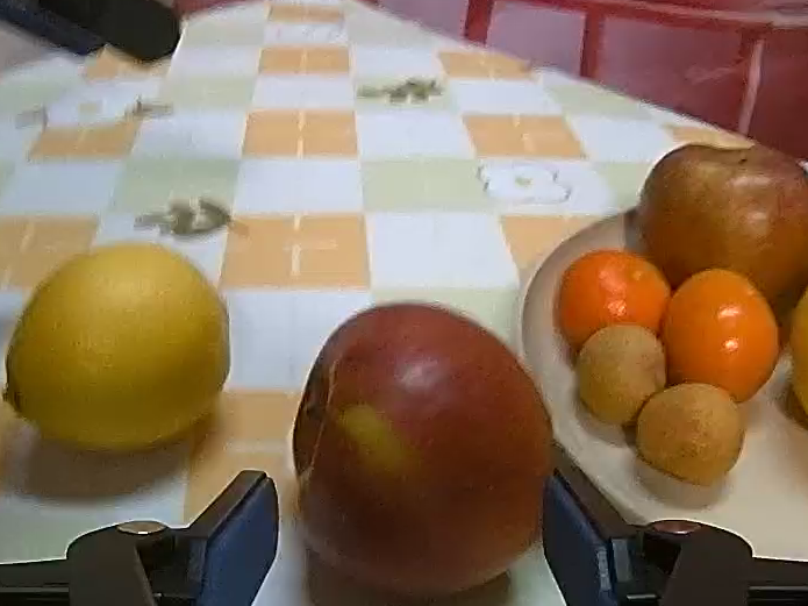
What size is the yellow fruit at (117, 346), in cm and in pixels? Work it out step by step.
True span ≈ 5.4 cm
Edge pixels: (117, 246), (117, 450)
Span in the image = 450 − 246 = 204 px
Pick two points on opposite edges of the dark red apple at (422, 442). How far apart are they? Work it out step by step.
True span ≈ 6.5 cm
Edge pixels: (391, 593), (451, 311)
Span in the image = √((451 − 391)² + (593 − 311)²) = 288 px
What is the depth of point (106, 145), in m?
0.409
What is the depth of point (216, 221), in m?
0.350
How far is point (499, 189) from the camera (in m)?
0.381
